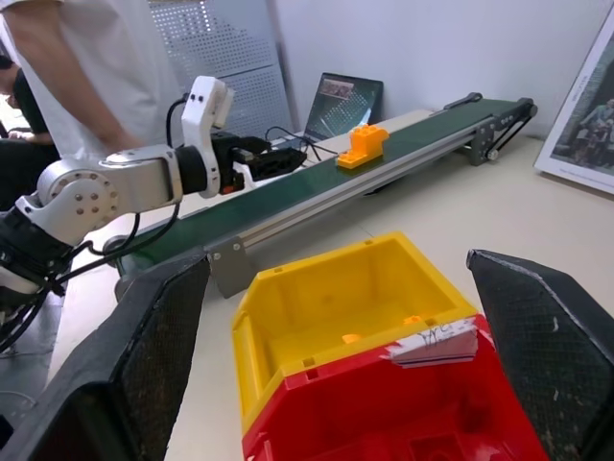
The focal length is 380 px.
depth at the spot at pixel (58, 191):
13 in.
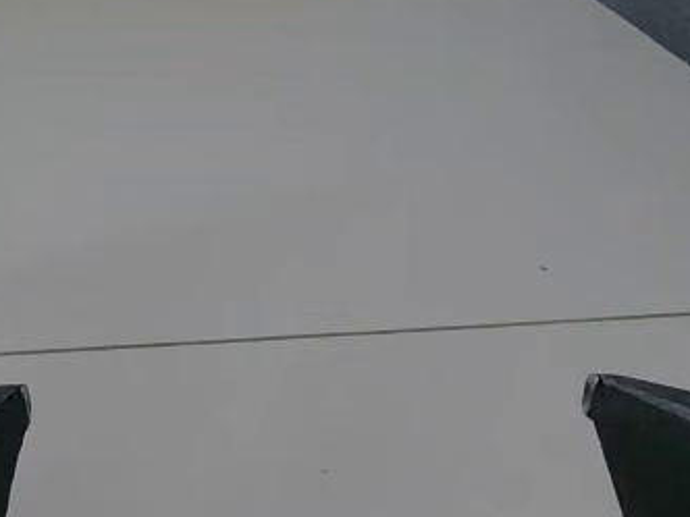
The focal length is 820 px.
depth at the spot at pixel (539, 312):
10 in.
